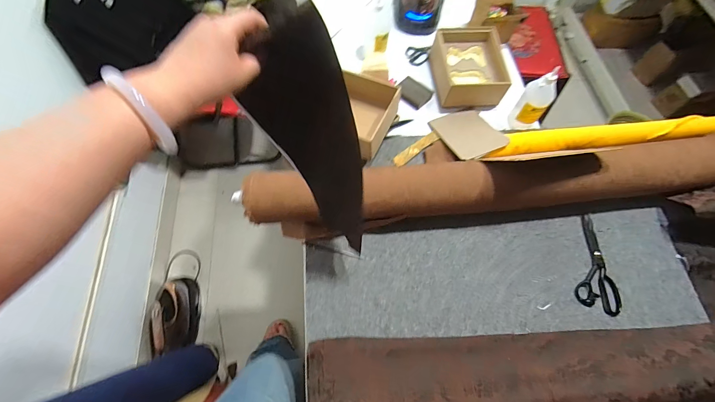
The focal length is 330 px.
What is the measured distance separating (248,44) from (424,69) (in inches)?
30.56

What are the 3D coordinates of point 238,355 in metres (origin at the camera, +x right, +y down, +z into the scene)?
(-0.498, 0.644, 1.384)

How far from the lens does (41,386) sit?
2.950ft

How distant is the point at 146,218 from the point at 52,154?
1.216 meters

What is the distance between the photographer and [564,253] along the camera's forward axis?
814 mm

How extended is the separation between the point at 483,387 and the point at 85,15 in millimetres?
1508

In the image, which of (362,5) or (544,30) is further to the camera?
(544,30)

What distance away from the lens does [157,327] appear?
1.269 meters

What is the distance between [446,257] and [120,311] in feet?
3.825

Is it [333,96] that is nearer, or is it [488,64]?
[333,96]

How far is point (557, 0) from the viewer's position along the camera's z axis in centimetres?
185.0

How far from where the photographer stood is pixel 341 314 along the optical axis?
749 millimetres

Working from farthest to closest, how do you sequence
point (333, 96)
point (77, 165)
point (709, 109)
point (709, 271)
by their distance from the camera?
1. point (709, 109)
2. point (709, 271)
3. point (333, 96)
4. point (77, 165)

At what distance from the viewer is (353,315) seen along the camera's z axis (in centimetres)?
74.9

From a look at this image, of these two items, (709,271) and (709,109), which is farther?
(709,109)

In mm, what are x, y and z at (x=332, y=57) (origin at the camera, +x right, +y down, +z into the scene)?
(-33, -186, 431)

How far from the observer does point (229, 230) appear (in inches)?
62.34

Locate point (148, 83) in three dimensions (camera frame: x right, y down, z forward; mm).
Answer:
(-195, -109, 310)

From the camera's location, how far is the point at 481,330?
74.7cm

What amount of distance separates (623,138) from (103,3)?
1.619 meters

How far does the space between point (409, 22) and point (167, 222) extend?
1.358 metres

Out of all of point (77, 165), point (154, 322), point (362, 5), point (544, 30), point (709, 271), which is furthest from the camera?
point (544, 30)

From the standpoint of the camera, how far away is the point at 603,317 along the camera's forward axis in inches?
29.87
